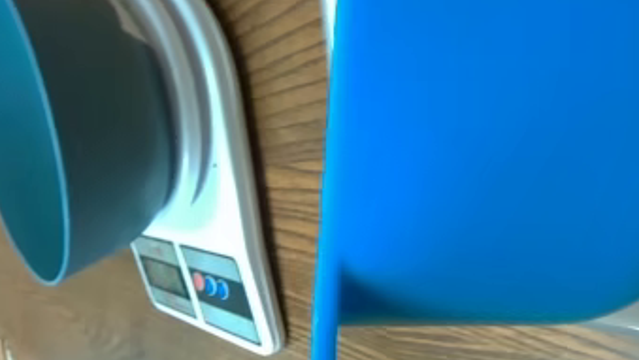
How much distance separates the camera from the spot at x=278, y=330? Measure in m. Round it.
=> 0.33
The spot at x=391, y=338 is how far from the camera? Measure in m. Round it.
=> 0.27
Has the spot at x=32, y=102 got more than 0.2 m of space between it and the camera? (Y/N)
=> Y
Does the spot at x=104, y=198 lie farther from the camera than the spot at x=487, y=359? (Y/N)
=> Y
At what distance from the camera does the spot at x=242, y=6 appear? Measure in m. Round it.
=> 0.31
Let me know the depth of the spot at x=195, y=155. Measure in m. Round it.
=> 0.31
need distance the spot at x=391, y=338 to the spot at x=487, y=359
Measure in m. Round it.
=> 0.05
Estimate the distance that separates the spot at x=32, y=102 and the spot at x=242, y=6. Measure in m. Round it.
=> 0.16
